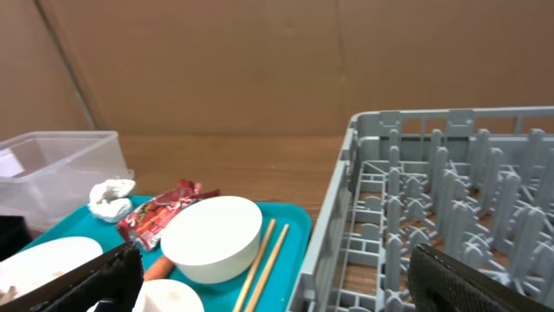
Q: In a vertically flipped version of this photo, is the carrot on the right or left?
A: Left
Q: Would it be wrong to say the carrot is in the left half of the picture?
A: No
Q: Which side of the image is free of the white plate at (41, 263), left or right?
A: Right
